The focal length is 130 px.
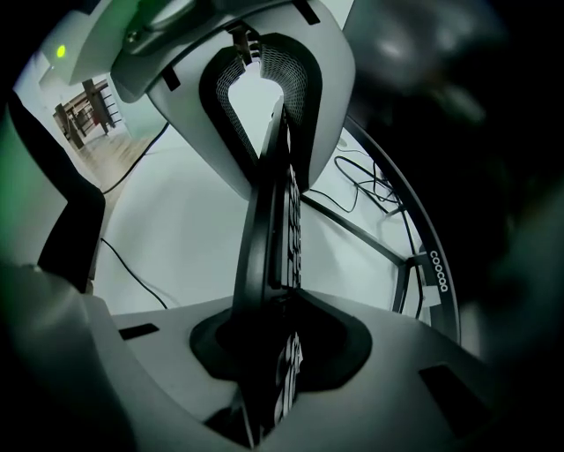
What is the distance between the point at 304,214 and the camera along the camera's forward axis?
0.666 feet

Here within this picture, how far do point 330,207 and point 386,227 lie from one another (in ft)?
0.457

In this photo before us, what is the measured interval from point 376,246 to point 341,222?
72 mm

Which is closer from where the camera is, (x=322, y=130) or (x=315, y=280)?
(x=322, y=130)

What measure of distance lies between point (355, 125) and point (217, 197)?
0.219 meters

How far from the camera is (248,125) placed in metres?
0.285

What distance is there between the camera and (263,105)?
1.198 ft

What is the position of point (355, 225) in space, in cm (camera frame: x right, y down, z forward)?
(11.7, 0.2, 19.9)

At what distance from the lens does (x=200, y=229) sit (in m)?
0.159

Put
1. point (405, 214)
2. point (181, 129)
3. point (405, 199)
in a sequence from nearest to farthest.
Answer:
point (181, 129)
point (405, 199)
point (405, 214)

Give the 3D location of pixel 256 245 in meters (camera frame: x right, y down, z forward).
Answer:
(-0.014, 0.011, 0.065)

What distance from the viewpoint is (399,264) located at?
17.6cm

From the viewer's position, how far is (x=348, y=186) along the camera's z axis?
26.1 cm

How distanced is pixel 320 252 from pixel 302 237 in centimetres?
3.4

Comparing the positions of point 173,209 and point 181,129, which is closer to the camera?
point 181,129

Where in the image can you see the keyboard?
(273, 230)

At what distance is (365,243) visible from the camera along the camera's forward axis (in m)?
0.204

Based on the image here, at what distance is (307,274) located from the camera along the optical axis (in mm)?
164
